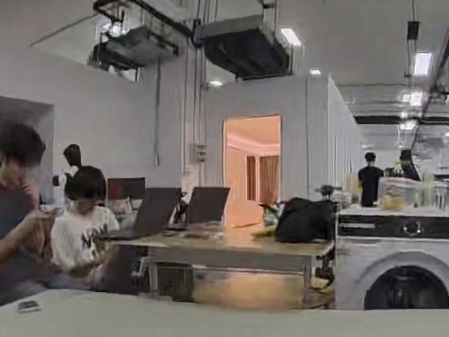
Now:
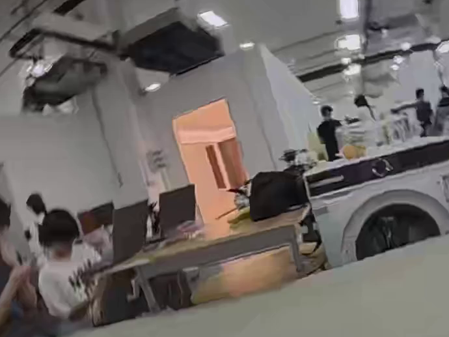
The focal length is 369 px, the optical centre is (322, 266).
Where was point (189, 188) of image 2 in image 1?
[222, 190]
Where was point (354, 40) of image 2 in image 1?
[418, 97]
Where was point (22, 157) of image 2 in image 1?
[73, 106]
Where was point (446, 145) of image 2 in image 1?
out of view
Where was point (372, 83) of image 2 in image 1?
[423, 144]
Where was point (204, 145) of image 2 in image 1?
[247, 154]
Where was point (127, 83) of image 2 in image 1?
[194, 72]
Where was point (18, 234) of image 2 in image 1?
[46, 178]
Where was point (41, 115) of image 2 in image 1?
[104, 74]
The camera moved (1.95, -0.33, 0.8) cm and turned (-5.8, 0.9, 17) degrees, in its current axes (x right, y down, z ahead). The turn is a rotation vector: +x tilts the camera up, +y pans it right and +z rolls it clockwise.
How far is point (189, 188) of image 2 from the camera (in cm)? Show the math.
Match in image 1: (222, 190)
Lens distortion: too large to triangulate
Depth by eye ≈ 178.6 cm
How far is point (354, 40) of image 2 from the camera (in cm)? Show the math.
Match in image 1: (418, 97)
Lens distortion: too large to triangulate
Depth by eye ≈ 709.1 cm
